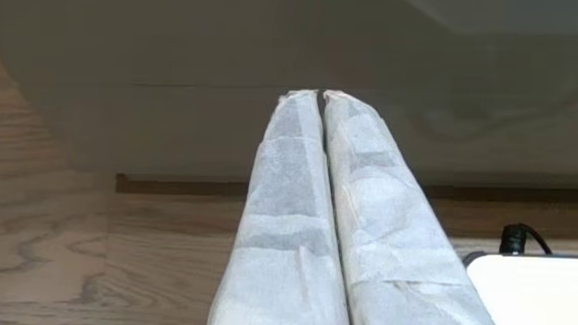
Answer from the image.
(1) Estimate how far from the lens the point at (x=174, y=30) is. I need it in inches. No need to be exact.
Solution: That's 21 in.
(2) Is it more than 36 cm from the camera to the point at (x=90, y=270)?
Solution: Yes.
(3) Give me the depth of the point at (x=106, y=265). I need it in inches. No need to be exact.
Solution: It's roughly 35 in from the lens.
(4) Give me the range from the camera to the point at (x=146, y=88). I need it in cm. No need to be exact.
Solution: Maybe 62 cm.
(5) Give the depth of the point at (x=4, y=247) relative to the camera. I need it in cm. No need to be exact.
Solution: I'd estimate 89 cm.
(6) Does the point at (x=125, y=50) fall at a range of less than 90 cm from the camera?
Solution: Yes.
